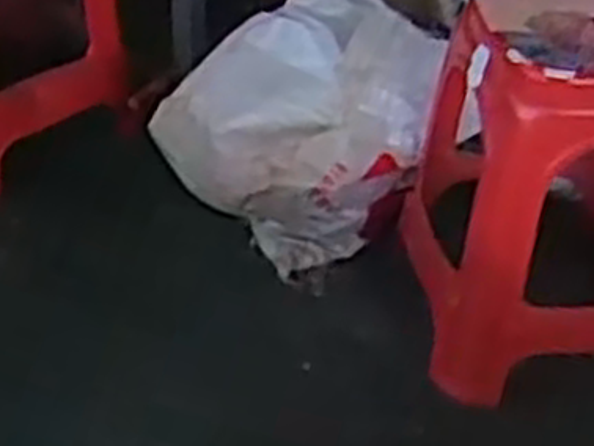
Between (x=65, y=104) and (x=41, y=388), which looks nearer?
(x=41, y=388)

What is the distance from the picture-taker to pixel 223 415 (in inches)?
61.40

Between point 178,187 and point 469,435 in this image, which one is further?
point 178,187

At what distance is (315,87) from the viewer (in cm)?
172.0

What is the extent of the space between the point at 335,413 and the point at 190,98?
48.1 centimetres

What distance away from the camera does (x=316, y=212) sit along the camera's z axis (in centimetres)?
175.4

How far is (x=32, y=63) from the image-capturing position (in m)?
2.082

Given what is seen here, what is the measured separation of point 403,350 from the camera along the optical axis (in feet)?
5.345

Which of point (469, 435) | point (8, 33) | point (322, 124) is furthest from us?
point (8, 33)

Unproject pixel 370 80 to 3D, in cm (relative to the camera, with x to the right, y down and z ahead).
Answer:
(10.0, -19.7, 173.3)

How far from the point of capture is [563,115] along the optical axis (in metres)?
1.430

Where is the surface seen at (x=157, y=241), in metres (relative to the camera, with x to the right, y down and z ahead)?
(-0.197, 0.026, 1.742)

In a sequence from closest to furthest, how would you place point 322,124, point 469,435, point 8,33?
point 469,435 < point 322,124 < point 8,33

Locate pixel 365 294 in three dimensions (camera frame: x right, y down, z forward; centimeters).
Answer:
(9.3, 9.8, 171.4)

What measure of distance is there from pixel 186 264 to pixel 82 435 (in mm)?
302

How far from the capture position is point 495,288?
1553mm

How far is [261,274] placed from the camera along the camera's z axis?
5.673ft

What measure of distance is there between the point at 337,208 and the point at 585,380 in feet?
1.355

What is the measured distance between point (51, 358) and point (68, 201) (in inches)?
10.77

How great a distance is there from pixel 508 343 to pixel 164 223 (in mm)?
520

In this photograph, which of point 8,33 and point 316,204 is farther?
point 8,33

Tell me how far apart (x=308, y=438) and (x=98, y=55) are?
2.237ft

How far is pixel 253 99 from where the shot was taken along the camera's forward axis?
1716mm
